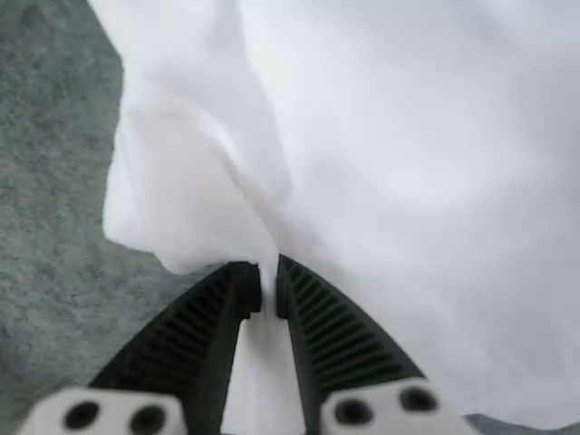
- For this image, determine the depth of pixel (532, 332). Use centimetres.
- 14.6 cm
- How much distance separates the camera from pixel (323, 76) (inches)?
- 4.6 in
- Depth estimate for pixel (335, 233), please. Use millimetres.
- 137 mm
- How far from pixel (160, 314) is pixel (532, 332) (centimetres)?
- 12.7 cm
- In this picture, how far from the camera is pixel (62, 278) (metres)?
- 0.165 m
